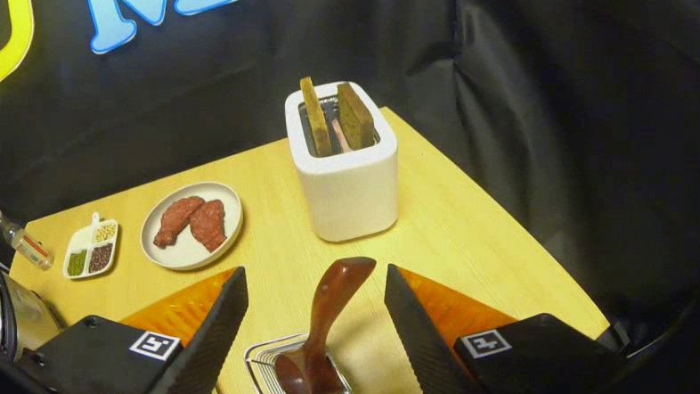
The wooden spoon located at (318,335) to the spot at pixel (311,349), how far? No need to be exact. roughly 2 centimetres
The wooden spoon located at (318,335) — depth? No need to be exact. roughly 19 centimetres
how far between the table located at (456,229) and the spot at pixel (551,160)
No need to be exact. roughly 49 centimetres
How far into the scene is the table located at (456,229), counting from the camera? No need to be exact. roughly 39 centimetres
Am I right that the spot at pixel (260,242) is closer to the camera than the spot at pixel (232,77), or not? yep
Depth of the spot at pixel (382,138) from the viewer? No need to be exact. roughly 31 centimetres
